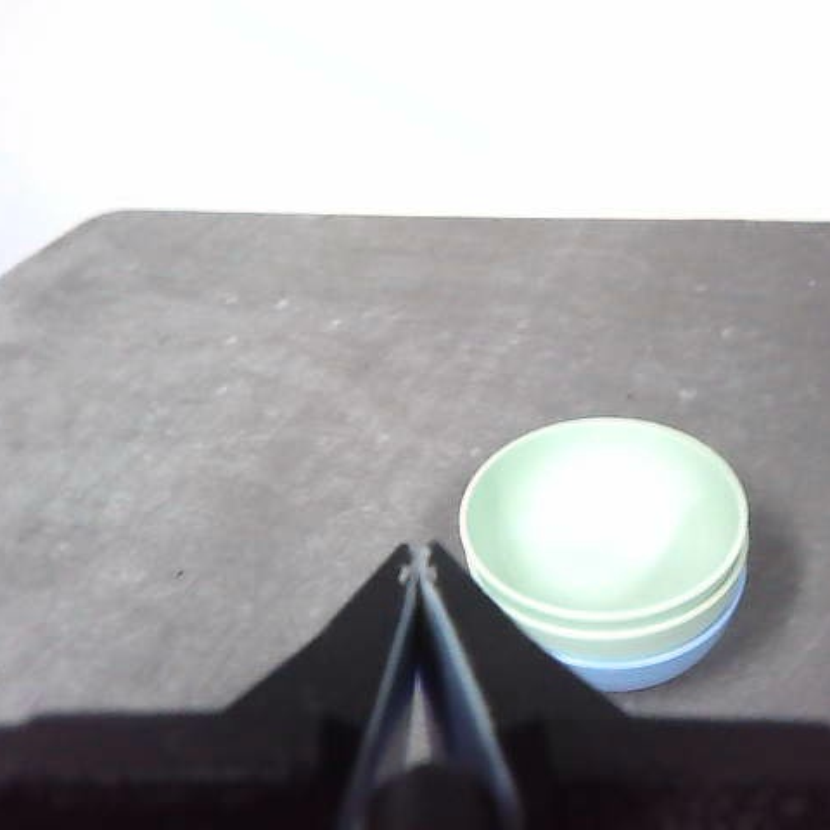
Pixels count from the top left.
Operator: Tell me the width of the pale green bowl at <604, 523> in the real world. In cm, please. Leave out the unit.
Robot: 13.1
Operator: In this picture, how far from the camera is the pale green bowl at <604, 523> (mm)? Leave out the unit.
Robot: 441
